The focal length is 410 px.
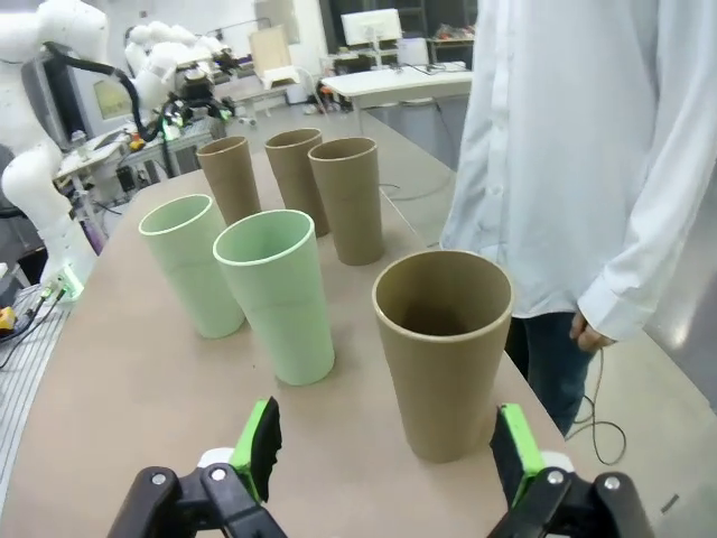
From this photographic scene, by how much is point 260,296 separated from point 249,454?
0.755 ft

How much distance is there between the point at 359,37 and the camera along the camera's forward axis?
4.320 meters

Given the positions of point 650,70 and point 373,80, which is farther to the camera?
point 373,80

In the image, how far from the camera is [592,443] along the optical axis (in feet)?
3.715

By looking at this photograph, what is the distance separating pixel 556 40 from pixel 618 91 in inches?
3.68

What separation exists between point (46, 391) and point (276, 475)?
386 mm

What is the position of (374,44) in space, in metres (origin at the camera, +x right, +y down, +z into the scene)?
(0.189, -2.927, 4.395)

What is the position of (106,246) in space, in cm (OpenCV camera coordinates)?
(-55.9, -7.6, 76.6)

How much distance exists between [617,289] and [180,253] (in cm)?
51.6

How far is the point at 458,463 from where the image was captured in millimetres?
305

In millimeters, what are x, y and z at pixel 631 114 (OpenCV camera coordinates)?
(321, -195, 369)

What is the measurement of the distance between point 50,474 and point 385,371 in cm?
40.9

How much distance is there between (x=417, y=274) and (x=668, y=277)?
372mm

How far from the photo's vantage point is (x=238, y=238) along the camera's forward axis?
0.358m

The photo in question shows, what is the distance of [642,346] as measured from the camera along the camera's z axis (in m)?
1.409

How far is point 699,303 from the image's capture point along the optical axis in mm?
1513

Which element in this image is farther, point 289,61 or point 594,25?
point 289,61

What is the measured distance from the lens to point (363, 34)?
169.57 inches

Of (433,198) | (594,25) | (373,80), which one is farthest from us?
(433,198)

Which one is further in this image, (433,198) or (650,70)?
(433,198)

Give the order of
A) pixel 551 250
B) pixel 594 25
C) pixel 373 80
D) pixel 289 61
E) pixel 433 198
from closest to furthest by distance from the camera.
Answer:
pixel 594 25 → pixel 551 250 → pixel 373 80 → pixel 289 61 → pixel 433 198

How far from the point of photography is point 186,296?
433mm

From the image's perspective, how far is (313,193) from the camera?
0.598 meters
